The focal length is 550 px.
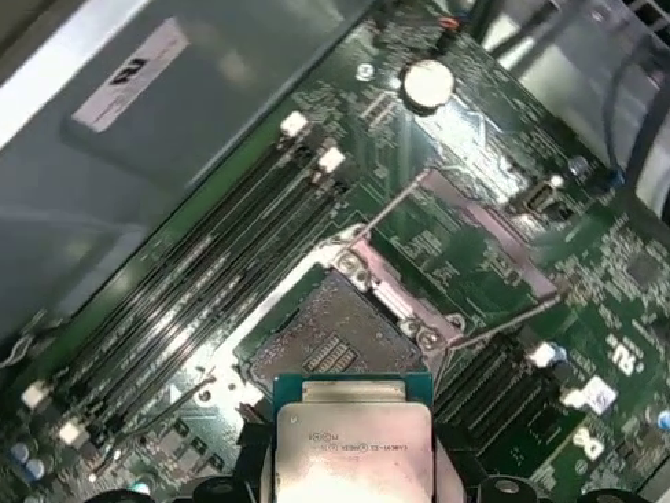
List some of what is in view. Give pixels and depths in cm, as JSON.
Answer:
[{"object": "dark open square socket", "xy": [332, 330], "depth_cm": 23.0}, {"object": "green board", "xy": [488, 246], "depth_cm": 23.7}]

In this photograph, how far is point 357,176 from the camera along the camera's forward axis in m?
0.235

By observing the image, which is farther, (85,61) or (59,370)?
(59,370)

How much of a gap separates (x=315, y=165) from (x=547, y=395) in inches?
5.34

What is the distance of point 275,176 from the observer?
0.229 meters

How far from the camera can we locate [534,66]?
0.829ft

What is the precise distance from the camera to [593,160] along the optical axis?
23.9 centimetres

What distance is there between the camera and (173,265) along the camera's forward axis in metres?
0.228

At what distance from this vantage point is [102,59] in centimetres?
10.5

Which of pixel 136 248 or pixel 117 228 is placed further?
pixel 136 248

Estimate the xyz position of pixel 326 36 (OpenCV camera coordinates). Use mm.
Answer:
(-4, -86, 216)

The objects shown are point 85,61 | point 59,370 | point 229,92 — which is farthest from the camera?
point 59,370

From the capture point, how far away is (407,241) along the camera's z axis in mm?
235

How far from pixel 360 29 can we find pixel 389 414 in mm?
163

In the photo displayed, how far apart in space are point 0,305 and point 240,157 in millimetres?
108

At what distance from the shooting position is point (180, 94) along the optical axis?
0.486 ft

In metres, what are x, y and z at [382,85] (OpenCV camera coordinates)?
(0.020, -0.072, 0.235)

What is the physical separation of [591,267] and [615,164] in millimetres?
49
